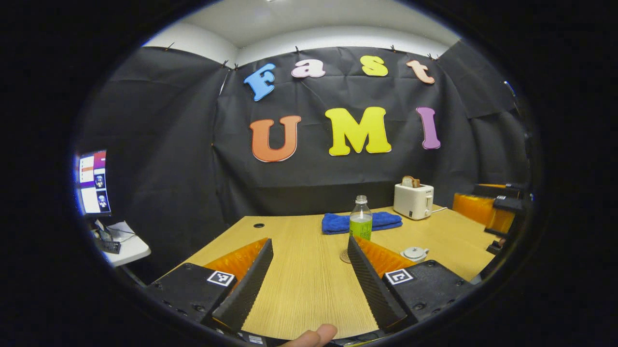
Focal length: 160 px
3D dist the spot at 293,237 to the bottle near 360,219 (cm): 29.2
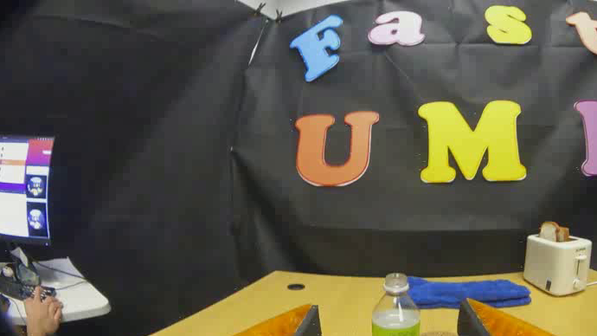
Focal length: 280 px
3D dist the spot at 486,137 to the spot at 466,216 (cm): 28.2
